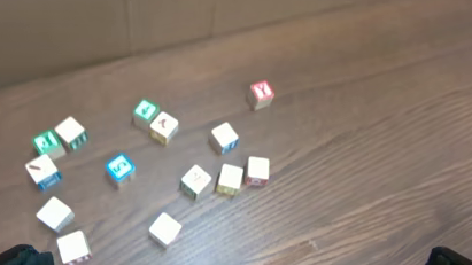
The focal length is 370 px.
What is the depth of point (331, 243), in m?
0.528
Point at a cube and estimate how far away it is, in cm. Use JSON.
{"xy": [75, 250], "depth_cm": 44.5}
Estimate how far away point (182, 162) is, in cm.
55.3
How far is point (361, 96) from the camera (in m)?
0.662
